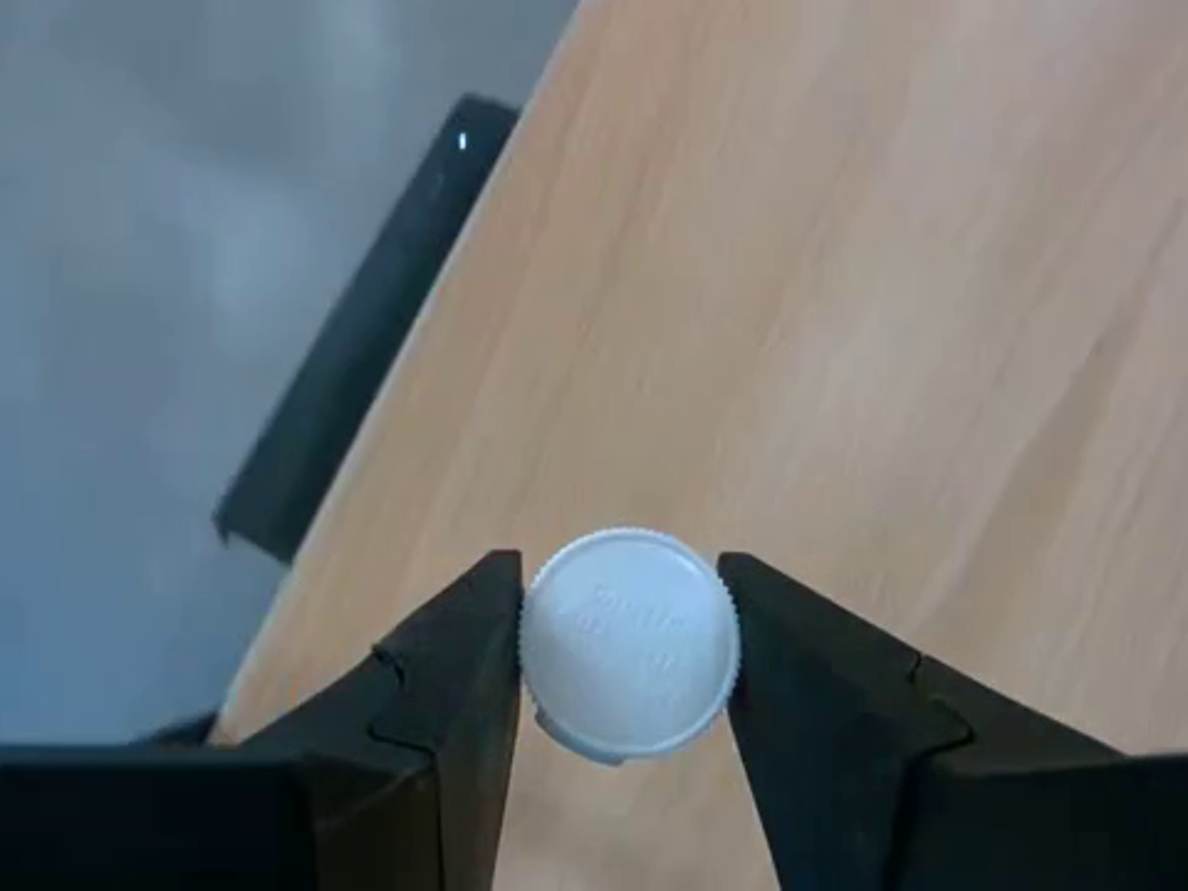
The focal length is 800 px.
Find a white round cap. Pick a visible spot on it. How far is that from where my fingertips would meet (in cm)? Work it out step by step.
Where the fingertips would meet: at (633, 592), depth: about 11.0 cm
White round cap: at (629, 610), depth: about 9.1 cm
Forward = object depth - fingertip depth = 9.1 - 11.0 = -1.9 cm
Right of the fingertips: about -0.2 cm
Down from the fingertips: about -0.1 cm
Straight-line distance = sqrt(forward^2 + right^2 + down^2) = sqrt((-1.9)^2 + (-0.2)^2 + (-0.1)^2) = 1.9 cm
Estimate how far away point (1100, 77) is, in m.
0.181
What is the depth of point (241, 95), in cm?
82.8
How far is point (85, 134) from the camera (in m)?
0.837
